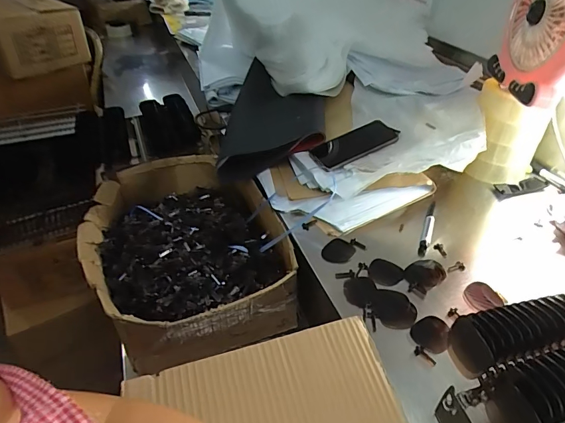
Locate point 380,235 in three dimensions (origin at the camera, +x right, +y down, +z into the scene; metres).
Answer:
(0.206, 0.051, 0.819)

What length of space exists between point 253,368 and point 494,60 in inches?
29.41

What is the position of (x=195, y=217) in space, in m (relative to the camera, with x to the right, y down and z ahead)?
(-0.165, 0.012, 0.779)

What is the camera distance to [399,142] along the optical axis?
2.413 feet

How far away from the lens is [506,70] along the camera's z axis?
0.741 metres

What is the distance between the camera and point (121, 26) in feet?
7.519

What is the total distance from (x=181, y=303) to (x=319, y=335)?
0.261 metres

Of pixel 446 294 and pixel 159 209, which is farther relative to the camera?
pixel 159 209

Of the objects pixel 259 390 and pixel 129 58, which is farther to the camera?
pixel 129 58

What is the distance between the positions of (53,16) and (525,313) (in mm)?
1687

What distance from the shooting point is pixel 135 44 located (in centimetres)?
218.3

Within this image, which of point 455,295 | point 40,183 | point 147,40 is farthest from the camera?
point 147,40

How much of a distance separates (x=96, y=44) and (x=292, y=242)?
5.065ft

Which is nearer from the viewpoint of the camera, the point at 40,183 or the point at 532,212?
the point at 532,212

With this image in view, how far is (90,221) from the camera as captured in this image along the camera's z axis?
74.6cm

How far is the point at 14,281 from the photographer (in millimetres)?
1075

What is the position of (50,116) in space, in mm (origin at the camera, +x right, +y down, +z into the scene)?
(-714, -294, 1292)

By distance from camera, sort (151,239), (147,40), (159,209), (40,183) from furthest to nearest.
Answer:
(147,40) > (40,183) > (159,209) > (151,239)

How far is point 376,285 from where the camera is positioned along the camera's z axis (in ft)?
1.879

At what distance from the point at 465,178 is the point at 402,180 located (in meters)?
0.156

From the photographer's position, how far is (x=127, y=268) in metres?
0.687

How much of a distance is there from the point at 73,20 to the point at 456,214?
1.404m

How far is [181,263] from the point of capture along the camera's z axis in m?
0.682
